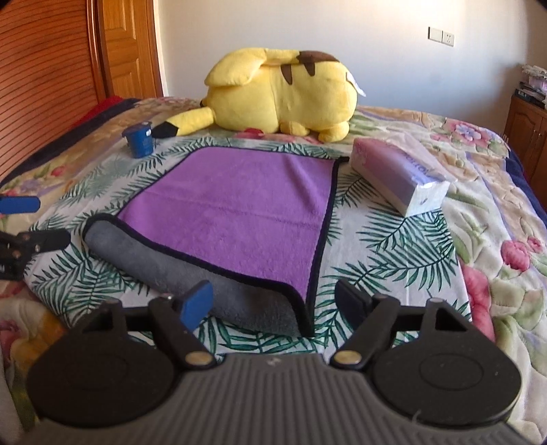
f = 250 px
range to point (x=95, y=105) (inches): 28
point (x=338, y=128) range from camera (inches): 22
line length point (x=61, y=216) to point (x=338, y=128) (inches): 24
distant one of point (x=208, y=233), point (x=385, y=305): point (x=208, y=233)
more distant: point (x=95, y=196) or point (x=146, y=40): point (x=146, y=40)
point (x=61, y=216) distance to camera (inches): 13
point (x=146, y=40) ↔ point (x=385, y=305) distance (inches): 79
